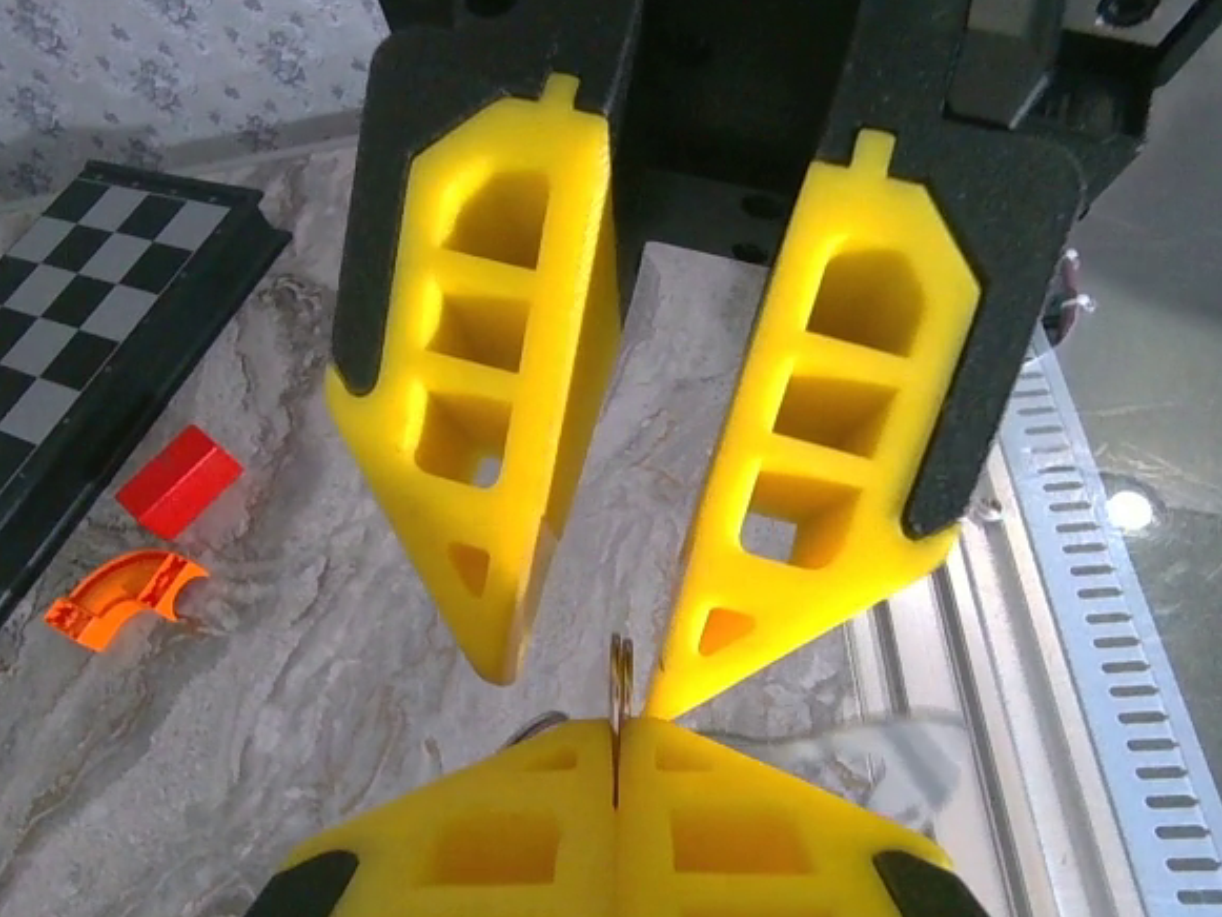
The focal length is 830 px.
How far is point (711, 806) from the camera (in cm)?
7.1
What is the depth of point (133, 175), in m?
0.608
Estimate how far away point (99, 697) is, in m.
0.438
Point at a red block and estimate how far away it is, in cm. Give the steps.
Location: (181, 480)
Edges: (140, 520), (217, 446)
Span in the image = sqrt((217 - 140)**2 + (520 - 446)**2) = 107 px
Actual span ~ 5.8 cm
Depth = focal length * actual span / span in the image = 830 * 5.8 / 107 = 45.0 cm
